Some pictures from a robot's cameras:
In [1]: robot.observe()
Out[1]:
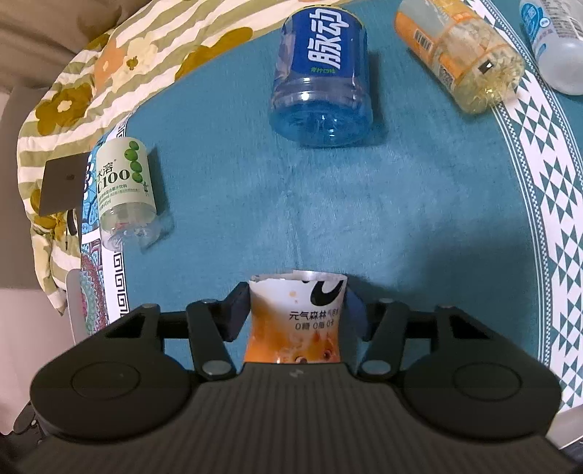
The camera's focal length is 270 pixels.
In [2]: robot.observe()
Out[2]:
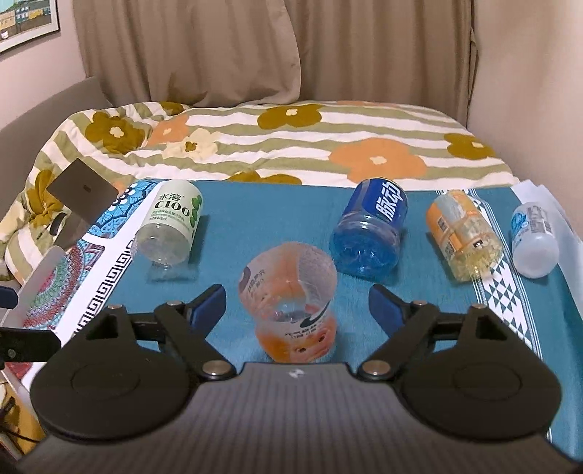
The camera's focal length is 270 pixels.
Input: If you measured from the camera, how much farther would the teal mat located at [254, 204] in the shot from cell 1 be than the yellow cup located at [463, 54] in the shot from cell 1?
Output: 4 inches
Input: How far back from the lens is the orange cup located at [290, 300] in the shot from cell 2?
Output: 5 inches
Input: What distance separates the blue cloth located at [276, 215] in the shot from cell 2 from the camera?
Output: 13 inches
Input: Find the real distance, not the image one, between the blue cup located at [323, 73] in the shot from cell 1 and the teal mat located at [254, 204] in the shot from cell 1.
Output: 4 inches
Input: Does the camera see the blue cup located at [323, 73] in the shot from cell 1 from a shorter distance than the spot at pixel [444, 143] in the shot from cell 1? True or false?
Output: True
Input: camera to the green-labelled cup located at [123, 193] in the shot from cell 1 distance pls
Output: 8 inches
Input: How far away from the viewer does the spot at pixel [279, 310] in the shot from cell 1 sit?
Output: 5 inches
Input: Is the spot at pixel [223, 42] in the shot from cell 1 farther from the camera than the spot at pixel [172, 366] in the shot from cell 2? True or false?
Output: True
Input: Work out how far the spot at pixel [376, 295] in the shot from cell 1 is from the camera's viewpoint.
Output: 7 inches
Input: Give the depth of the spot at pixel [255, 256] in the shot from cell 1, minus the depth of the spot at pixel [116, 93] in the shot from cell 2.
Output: -43 inches
